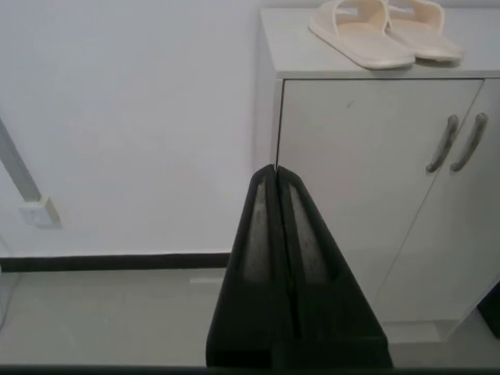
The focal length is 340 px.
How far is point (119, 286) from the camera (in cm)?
88.1
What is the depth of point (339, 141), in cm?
39.7
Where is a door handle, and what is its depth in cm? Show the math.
Position in the image: (444, 146)
Edges: (431, 172), (457, 116)
Size in pixels = sqrt((457 - 431)^2 + (172 - 116)^2) = 62 px
Actual size: about 7.6 cm
Depth = focal length * actual size / size in pixels = 340 * 7.6 / 62 = 41.7 cm
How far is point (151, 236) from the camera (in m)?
0.847
